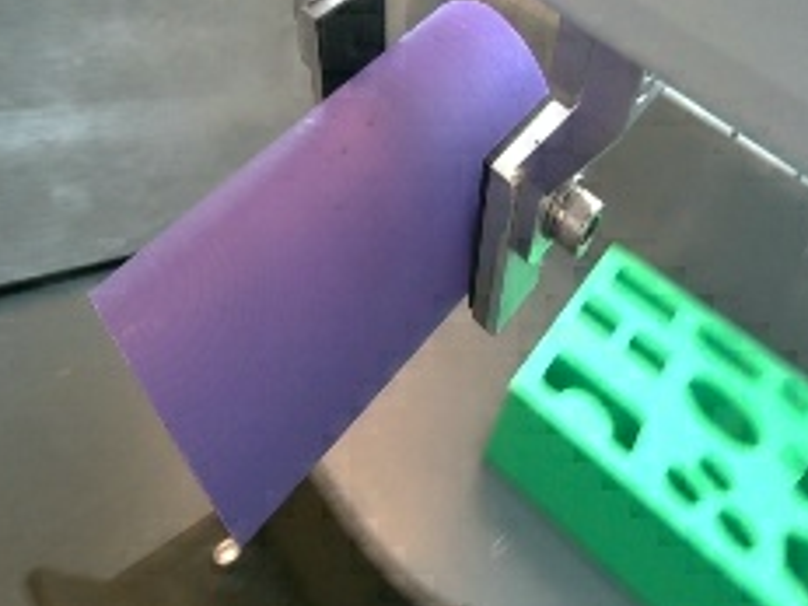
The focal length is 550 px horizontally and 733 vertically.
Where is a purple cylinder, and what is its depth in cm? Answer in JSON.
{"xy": [264, 320], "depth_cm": 10.5}
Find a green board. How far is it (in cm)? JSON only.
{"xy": [701, 467], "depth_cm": 34.0}
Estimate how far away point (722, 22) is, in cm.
6.2
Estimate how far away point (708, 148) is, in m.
0.500
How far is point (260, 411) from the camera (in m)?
0.105
